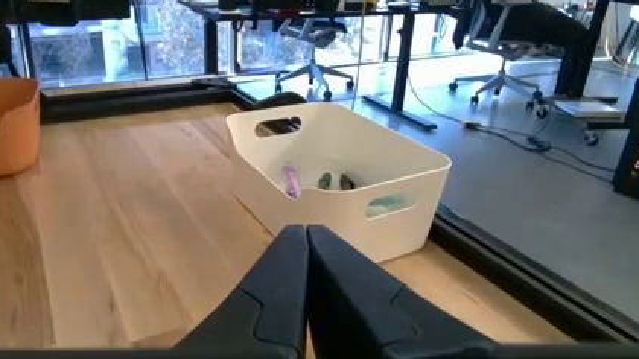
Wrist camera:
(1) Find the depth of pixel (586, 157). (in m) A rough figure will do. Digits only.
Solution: 3.2
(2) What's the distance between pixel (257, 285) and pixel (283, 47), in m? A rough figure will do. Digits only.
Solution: 4.2
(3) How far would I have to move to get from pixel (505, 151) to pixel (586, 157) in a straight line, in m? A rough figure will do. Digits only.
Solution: 0.5
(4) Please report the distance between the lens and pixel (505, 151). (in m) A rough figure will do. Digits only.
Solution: 3.2
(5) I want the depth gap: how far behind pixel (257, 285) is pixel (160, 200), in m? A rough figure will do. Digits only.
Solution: 0.4
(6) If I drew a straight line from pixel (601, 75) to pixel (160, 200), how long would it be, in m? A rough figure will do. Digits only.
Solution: 4.7
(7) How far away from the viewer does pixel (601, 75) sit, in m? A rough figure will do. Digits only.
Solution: 4.4
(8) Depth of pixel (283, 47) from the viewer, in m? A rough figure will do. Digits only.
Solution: 4.1
